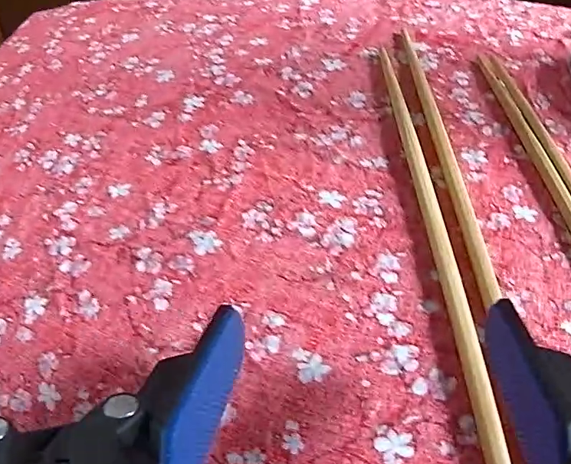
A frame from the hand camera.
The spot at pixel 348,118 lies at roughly 22.3 cm from the camera.
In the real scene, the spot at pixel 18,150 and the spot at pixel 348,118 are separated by 18.2 cm, point to point.
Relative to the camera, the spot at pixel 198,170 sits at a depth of 21.0 cm.
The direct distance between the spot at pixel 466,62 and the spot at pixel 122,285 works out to 21.6 cm.
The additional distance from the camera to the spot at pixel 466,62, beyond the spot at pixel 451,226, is 6.8 cm.
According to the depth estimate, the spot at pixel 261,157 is 21.1 cm from the camera.
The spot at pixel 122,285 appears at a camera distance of 17.5 cm.
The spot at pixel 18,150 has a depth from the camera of 23.2 cm.
